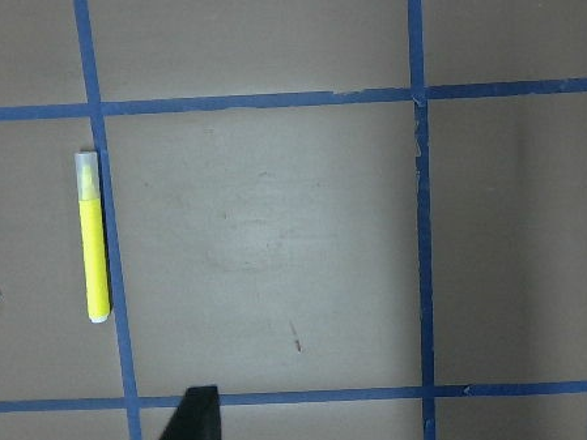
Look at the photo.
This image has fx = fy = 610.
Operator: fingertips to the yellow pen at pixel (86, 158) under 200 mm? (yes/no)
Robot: no
